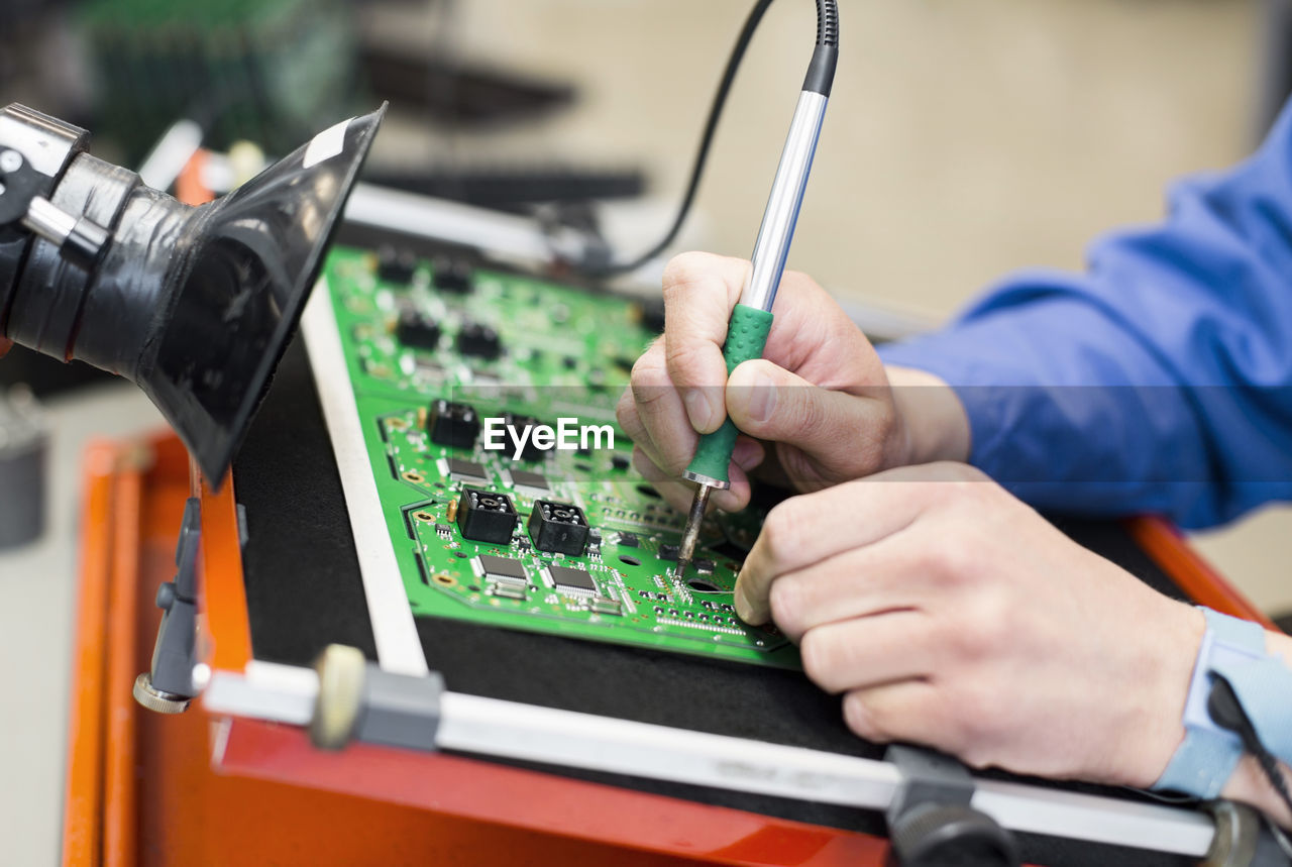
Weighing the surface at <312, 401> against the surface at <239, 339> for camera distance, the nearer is the surface at <239, 339>.
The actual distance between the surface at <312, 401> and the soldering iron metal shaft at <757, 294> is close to seven inches.
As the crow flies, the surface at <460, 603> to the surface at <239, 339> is four inches.
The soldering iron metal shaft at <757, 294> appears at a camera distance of twenty-one inches.
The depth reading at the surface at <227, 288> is twenty inches.
